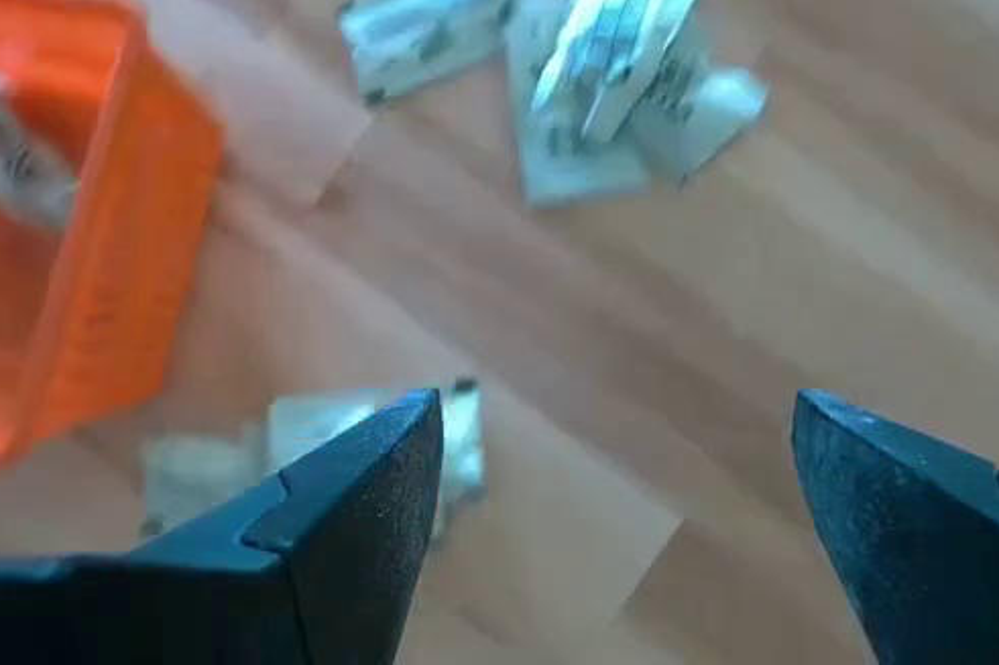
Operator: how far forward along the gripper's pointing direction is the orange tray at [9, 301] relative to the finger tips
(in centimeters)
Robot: ~10.3 cm
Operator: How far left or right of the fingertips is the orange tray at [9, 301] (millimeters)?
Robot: Left: 191 mm
